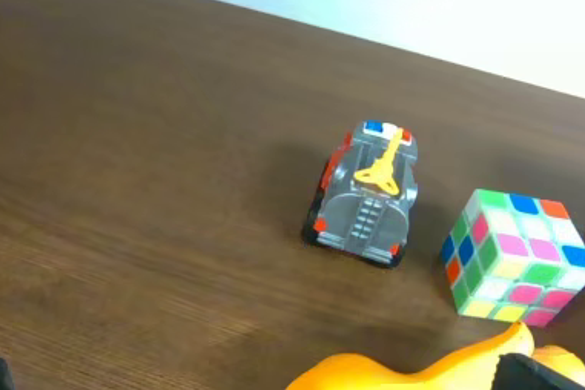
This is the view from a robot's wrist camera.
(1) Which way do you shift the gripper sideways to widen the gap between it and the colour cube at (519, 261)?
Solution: Left
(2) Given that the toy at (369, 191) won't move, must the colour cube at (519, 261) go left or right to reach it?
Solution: Left
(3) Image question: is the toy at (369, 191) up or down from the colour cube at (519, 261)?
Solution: Up
